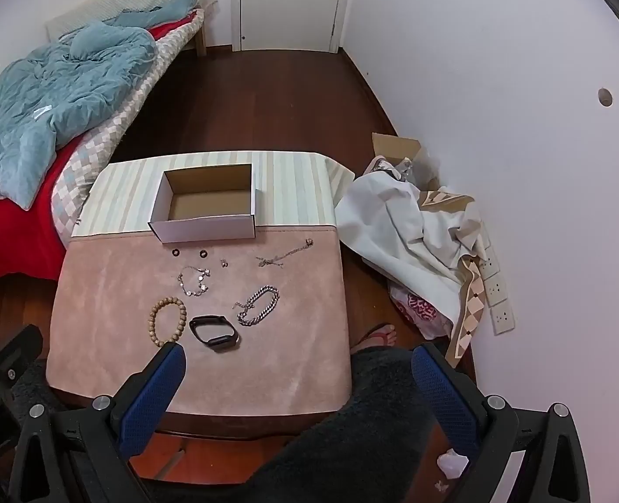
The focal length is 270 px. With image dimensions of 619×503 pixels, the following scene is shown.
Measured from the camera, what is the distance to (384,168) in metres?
0.956

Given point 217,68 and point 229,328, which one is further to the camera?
point 217,68

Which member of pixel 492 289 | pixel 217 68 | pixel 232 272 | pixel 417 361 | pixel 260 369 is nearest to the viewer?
pixel 417 361

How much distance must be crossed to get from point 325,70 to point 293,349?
83.16 inches

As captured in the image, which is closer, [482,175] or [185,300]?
[185,300]

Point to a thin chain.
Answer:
[278, 258]

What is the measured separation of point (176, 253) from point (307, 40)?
7.866 ft

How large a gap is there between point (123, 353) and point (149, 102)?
174.4cm

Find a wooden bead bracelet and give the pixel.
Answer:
[168,322]

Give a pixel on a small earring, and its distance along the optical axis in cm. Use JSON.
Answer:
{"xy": [224, 263], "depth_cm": 45.0}

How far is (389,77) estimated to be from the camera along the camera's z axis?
1279 millimetres

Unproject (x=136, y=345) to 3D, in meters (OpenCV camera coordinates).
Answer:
(-0.285, 0.151, 0.359)

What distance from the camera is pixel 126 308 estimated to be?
384 millimetres

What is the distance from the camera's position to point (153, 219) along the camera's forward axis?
1.343ft

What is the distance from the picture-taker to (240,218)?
0.421 meters

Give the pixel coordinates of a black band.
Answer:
(214, 333)

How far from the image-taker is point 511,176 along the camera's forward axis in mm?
612

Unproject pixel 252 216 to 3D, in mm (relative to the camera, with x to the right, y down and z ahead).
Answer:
(-90, -55, 422)

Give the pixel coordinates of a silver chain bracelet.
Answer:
(259, 305)

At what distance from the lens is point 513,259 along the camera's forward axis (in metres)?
0.632

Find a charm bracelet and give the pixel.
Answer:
(194, 281)

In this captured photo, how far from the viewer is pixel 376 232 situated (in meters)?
0.917

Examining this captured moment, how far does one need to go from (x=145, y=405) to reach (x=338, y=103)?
1.785 meters
